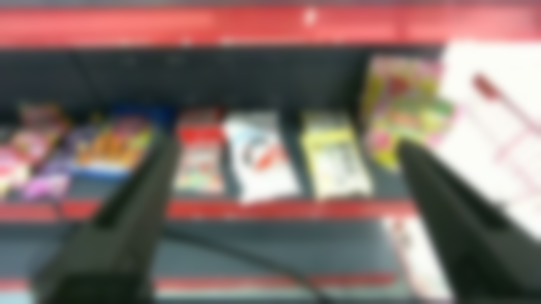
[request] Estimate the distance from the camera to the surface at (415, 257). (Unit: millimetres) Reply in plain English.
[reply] The depth is 965 mm.
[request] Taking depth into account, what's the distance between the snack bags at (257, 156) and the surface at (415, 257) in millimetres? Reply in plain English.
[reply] Straight line: 727 mm.
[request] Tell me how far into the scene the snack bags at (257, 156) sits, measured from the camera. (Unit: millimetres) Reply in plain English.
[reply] It's roughly 603 mm from the lens.
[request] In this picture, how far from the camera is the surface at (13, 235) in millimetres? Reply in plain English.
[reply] 944 mm from the camera.
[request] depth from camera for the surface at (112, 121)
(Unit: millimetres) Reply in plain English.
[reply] That's 689 mm.
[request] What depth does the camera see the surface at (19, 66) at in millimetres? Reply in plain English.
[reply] It's 658 mm away.
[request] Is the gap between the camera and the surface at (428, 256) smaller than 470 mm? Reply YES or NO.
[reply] NO.
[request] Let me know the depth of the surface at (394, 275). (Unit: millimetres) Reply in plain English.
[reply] Roughly 842 mm.
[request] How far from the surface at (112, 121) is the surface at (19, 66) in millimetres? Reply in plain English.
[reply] Approximately 243 mm.
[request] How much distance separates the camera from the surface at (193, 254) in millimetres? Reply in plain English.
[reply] It's about 880 mm away.
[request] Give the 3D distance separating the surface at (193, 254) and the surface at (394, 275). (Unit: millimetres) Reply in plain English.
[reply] 619 mm or so.
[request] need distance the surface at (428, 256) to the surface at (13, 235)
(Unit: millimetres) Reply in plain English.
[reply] I'd say 1425 mm.
